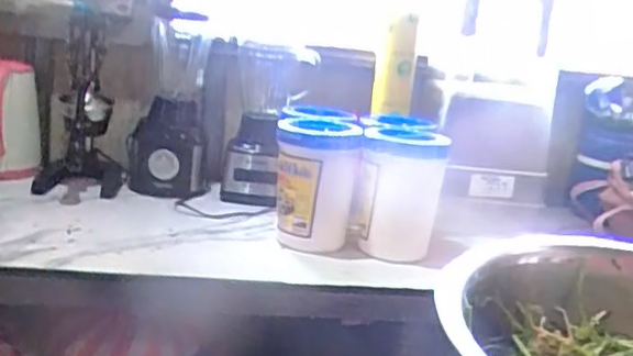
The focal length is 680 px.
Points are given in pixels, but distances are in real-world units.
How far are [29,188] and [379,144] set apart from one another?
2.481 ft

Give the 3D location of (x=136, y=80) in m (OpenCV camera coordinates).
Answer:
(-0.414, -0.224, 1.554)

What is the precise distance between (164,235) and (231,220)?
193 mm

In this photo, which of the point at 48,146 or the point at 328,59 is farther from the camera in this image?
the point at 48,146

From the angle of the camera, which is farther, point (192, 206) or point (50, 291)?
point (192, 206)

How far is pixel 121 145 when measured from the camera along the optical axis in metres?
1.571

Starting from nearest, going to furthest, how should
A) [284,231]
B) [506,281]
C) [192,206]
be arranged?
[506,281], [284,231], [192,206]

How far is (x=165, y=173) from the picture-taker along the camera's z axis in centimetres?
152.1

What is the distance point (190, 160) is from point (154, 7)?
384mm

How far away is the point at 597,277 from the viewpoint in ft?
3.013

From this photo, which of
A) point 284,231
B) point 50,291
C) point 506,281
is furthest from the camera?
point 284,231

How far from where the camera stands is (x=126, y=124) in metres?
1.574

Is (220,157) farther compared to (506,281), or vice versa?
(220,157)

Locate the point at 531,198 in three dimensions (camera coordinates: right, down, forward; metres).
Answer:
(0.522, 0.049, 1.639)

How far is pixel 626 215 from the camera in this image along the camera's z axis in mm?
1493

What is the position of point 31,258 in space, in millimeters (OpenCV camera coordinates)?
(-480, 136, 1136)

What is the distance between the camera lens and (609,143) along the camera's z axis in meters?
1.903

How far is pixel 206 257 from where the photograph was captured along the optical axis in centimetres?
126.3

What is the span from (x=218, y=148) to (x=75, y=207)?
34.3 cm

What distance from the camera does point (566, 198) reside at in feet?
5.468

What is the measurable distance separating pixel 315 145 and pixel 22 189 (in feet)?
2.143

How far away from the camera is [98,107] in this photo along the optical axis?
1.428 meters

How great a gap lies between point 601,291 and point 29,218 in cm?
101.0
